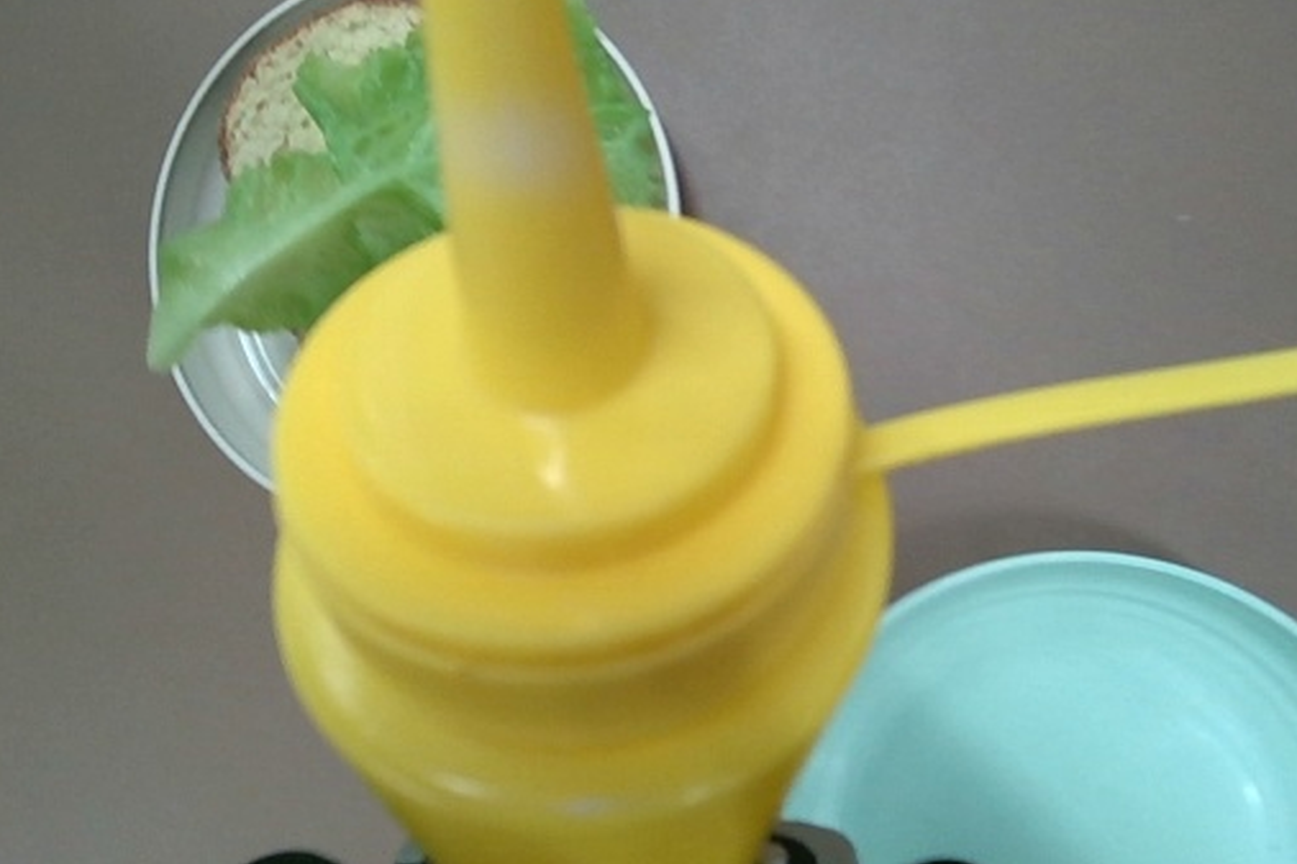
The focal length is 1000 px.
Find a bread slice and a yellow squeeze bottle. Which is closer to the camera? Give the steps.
Bread slice: pixel (262, 121), depth ≈ 35.0 cm
Yellow squeeze bottle: pixel (588, 539), depth ≈ 6.9 cm
Comparison: 6.9 < 35.0
Answer: yellow squeeze bottle
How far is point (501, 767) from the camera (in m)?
0.076
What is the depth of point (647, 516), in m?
0.069
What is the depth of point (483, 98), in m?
0.065
